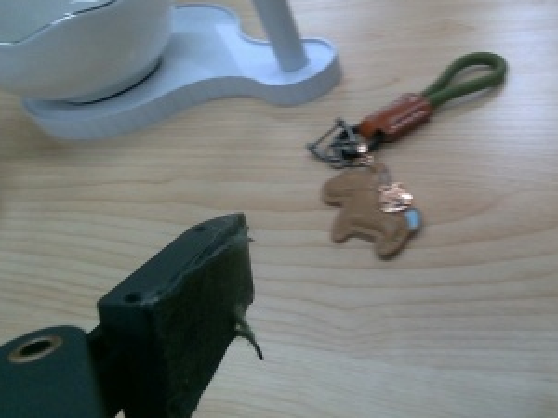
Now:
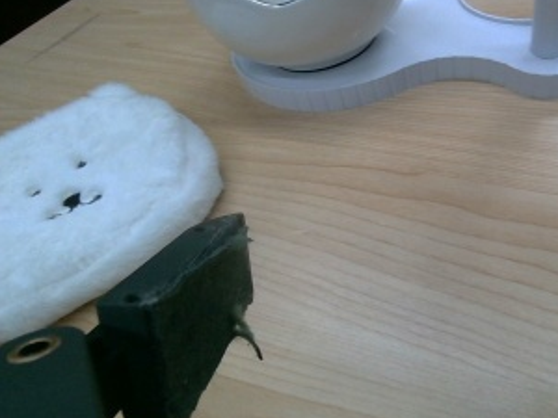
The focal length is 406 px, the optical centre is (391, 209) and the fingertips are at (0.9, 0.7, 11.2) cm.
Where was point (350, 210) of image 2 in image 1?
[102, 220]
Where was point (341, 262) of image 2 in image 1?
[81, 265]
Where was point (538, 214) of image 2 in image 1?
[256, 200]
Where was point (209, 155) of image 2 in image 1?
out of view
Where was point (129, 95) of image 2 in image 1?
out of view
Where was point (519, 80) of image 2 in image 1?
[267, 92]
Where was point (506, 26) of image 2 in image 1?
[265, 48]
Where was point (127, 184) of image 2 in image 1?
out of view
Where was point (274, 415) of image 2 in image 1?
out of view
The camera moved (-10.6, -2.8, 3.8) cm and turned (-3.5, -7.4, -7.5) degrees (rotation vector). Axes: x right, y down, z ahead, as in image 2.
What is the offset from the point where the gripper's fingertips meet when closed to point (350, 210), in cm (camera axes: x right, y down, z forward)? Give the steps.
Match in image 1: (102, 220)
Lens distortion: small
With the camera's turn undone = (102, 220) rotated by (3.5, 7.4, 7.5) degrees = (176, 164)
Disparity in x = 176 - 350 = -174 px
Pixels from centre = 176 - 391 = -215 px
Depth = (focal length * move right - pixels from centre * move ahead) / disparity = (406 * (-10.6) - (-215) * 3.8) / (-174) = (-4303.6 - (-817)) / (-174) = -3486.6 / (-174) = 20.0 cm
Right of the camera = (x - centre x) * depth / focal length = (350 - 391) * 20.0 / 406 = -2.0 cm
Down from the camera = (y - centre y) * depth / focal length = (210 - 209) * 20.0 / 406 = 0.0 cm
Offset = (right, down, depth) - fingertips = (-2.0, 0.0, 20.0) - (0.9, 0.7, 11.2) = (-2.9, -0.7, 8.8) cm
Would closing now pinch that exact spot? no
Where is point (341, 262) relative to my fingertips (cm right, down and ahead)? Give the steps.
Match in image 1: (81, 265)
Lens distortion: small
With the camera's turn undone = (81, 265) rotated by (3.5, 7.4, 7.5) degrees = (155, 202)
Disparity in x = 155 - 341 = -186 px
Pixels from centre = 155 - 391 = -236 px
Depth = (focal length * move right - pixels from centre * move ahead) / disparity = (406 * (-10.6) - (-236) * 3.8) / (-186) = (-4303.6 - (-896.8)) / (-186) = -3406.8 / (-186) = 18.3 cm
Right of the camera = (x - centre x) * depth / focal length = (341 - 391) * 18.3 / 406 = -2.3 cm
Down from the camera = (y - centre y) * depth / focal length = (262 - 209) * 18.3 / 406 = 2.4 cm
Offset = (right, down, depth) - fingertips = (-2.3, 2.4, 18.3) - (0.9, 0.7, 11.2) = (-3.2, 1.7, 7.1) cm
Would closing now pinch that exact spot? no
